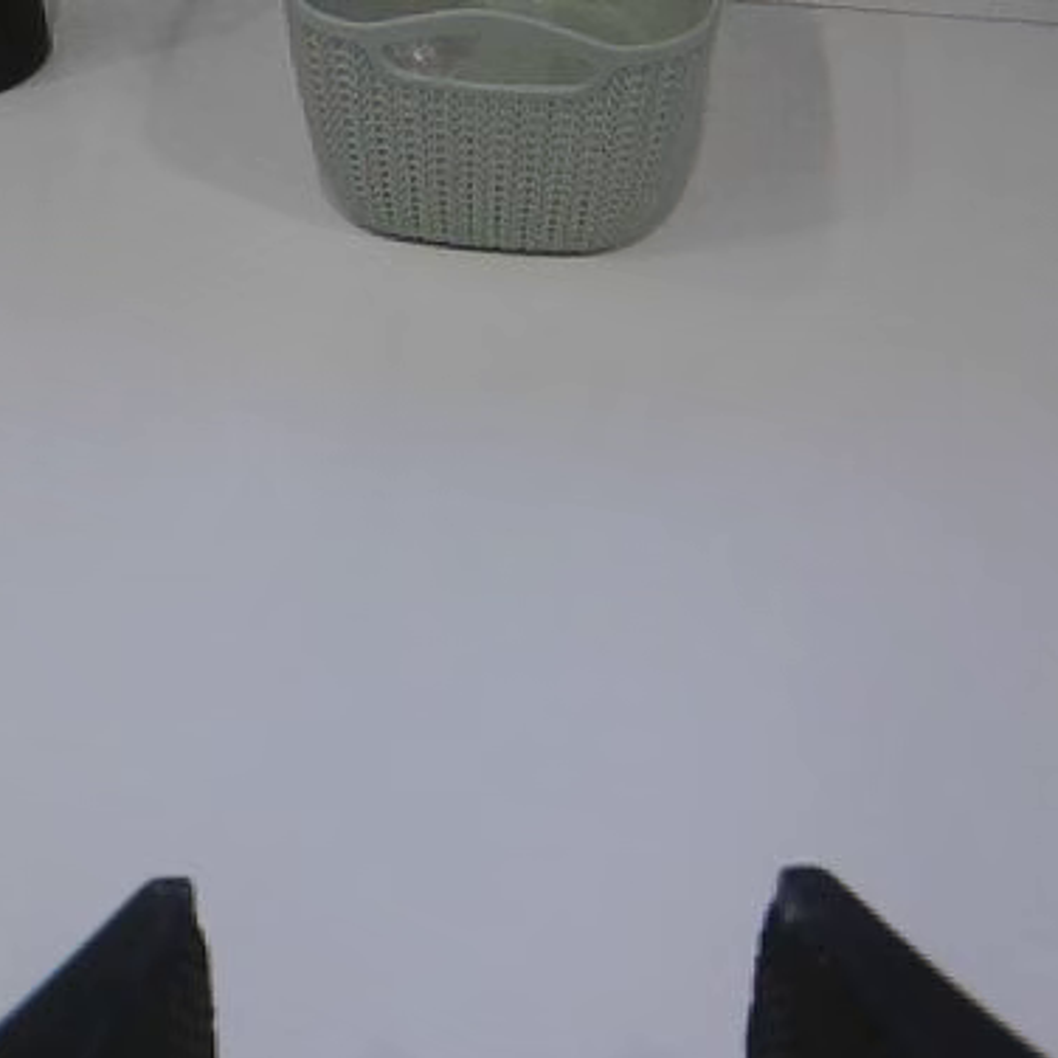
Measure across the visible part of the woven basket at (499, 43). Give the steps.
Real size ≈ 14.2 cm
Edges: (308, 128), (702, 128)
Size in pixels = 702 - 308 = 394 px
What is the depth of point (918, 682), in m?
0.409
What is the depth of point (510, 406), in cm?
47.5
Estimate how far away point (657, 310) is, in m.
0.508
